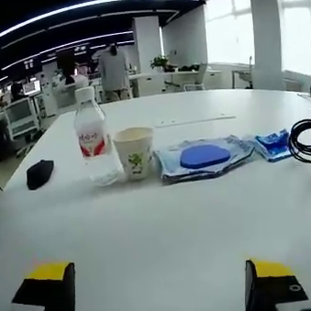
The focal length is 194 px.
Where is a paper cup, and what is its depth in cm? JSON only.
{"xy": [135, 152], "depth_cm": 31.8}
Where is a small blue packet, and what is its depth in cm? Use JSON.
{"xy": [271, 143], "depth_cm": 39.8}
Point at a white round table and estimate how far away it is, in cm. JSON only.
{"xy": [164, 243], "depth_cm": 23.2}
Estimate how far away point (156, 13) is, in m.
4.303
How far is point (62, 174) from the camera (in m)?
0.399
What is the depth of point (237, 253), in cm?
20.6
